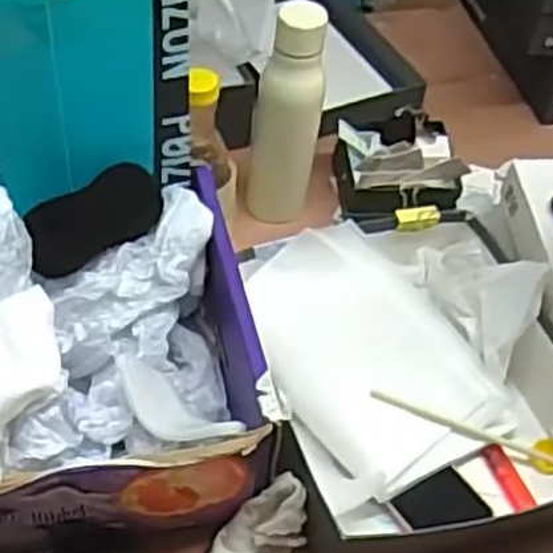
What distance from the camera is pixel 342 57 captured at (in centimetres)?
117.1

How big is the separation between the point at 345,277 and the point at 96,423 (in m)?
0.282

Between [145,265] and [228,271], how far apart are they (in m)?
0.073

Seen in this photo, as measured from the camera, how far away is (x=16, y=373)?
0.619 meters

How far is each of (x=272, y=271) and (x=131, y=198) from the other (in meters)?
0.154

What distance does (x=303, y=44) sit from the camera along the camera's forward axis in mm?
856

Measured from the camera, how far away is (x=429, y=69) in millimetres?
1329

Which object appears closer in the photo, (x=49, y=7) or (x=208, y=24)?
(x=49, y=7)

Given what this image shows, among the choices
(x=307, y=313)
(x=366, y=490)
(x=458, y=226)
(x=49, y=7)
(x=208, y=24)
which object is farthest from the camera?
(x=208, y=24)

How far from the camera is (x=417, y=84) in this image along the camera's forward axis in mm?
1125

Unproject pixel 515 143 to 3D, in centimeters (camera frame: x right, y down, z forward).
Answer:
(30.8, -17.0, 122.1)

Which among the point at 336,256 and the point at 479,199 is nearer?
the point at 336,256

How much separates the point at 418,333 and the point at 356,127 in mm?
303

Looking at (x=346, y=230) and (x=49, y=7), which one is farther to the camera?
(x=346, y=230)

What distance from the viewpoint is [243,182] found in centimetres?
97.1

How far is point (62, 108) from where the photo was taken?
2.322 ft

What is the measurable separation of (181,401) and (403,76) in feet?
1.951

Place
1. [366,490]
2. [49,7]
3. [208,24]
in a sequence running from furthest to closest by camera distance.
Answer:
[208,24] → [366,490] → [49,7]

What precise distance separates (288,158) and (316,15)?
15.2 centimetres

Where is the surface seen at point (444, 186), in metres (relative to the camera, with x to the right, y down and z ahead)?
(0.176, -0.093, 0.974)

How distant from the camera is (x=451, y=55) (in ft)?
4.334

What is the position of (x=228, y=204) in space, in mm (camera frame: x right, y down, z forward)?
(-53, -75, 945)

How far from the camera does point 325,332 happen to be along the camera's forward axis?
81.1 cm
